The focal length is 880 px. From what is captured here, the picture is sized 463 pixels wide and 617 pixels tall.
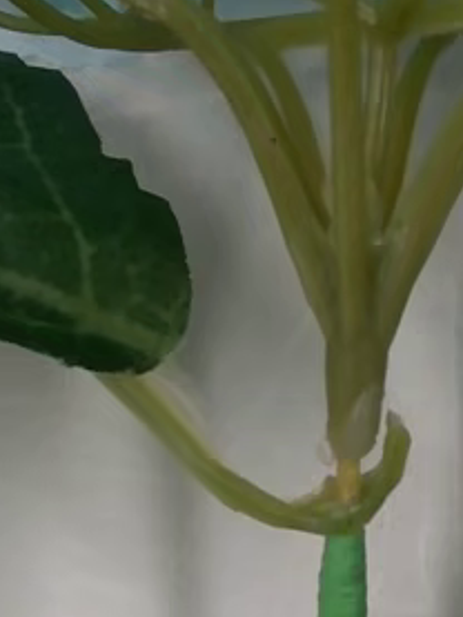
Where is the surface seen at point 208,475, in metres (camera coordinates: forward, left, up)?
(0.100, 0.003, -0.019)

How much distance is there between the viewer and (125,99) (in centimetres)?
10.1

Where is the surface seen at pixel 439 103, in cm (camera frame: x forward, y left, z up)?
(9.3, -2.2, 2.1)

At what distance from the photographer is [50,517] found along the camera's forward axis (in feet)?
0.342

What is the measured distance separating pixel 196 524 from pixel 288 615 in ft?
0.050

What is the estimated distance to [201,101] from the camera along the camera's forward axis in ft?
0.327

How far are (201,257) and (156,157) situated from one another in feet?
0.039

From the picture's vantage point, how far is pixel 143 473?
0.336 ft

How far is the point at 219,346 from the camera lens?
3.99 inches

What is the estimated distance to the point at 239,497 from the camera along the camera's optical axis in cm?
9.9

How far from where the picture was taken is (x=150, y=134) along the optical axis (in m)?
0.102

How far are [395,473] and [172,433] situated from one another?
2.6 cm

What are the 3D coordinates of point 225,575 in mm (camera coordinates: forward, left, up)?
(100, 1, -31)

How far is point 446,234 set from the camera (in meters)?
0.095

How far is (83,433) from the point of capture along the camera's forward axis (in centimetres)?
10.4

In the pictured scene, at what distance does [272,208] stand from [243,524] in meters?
0.036
